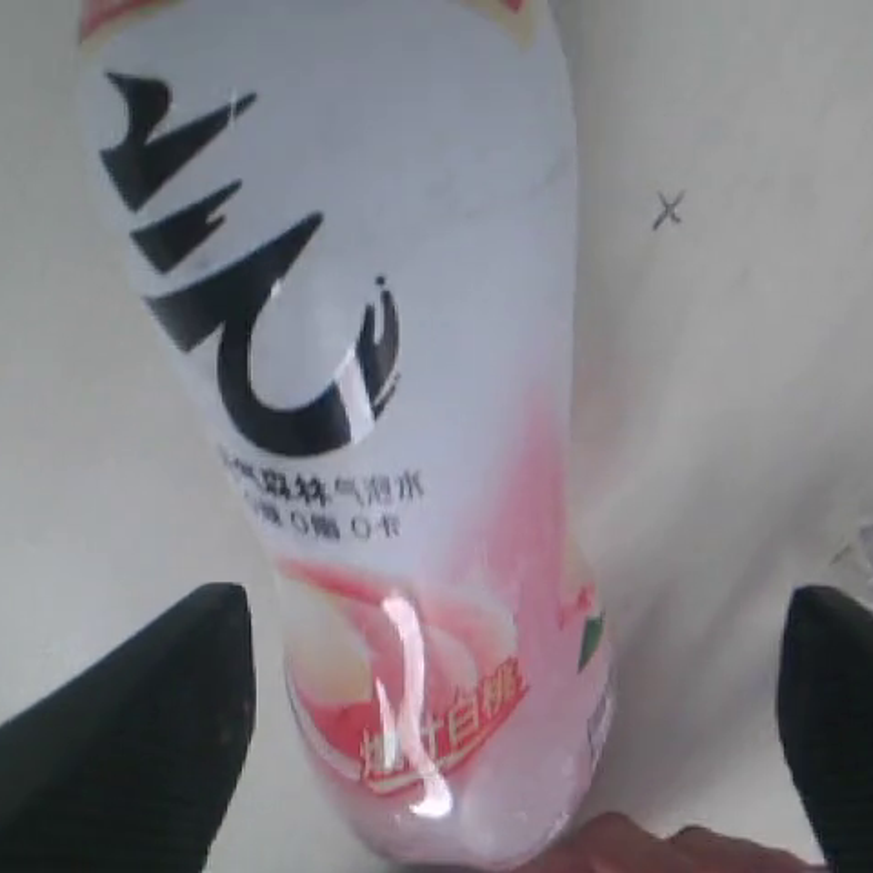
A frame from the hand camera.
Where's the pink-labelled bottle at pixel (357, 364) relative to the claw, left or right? left
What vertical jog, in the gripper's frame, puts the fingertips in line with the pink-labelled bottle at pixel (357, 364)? up: 36 mm
